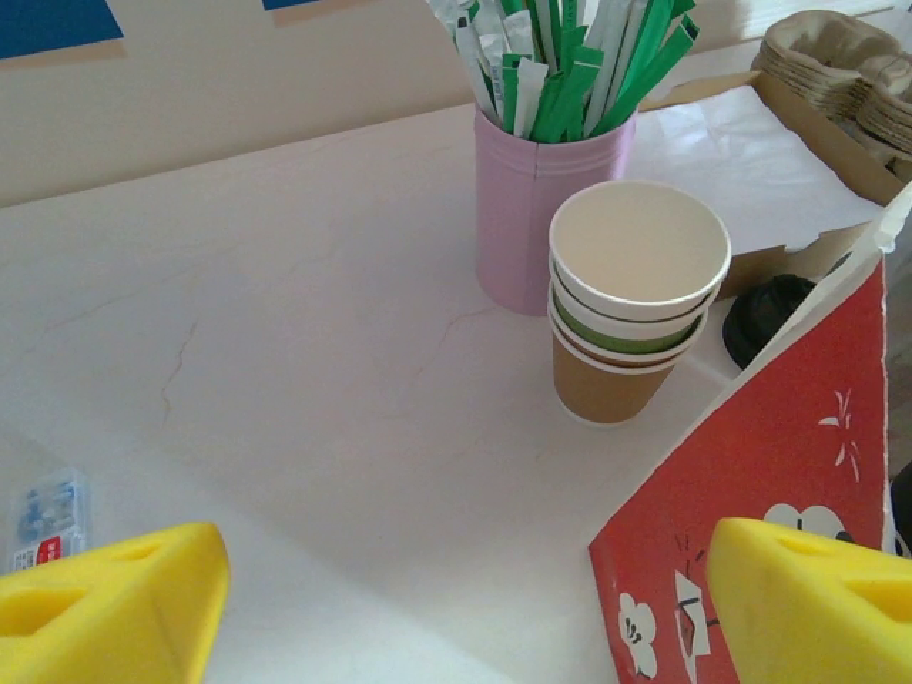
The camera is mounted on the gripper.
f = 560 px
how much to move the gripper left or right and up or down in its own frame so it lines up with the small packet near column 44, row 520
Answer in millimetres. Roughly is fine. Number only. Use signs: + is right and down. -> -260, 178
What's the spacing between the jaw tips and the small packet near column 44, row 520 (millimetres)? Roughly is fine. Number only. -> 369
